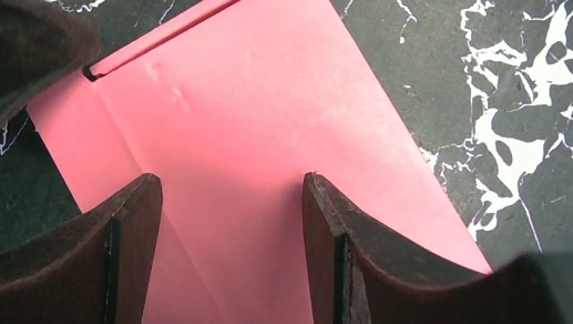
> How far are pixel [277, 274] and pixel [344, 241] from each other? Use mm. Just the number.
68
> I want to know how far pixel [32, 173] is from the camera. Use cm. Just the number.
17.5
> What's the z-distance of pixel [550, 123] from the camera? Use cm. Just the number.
18.4
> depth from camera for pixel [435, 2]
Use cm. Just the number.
18.3
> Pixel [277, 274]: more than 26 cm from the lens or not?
Nope
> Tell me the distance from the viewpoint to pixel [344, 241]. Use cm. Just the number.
9.2
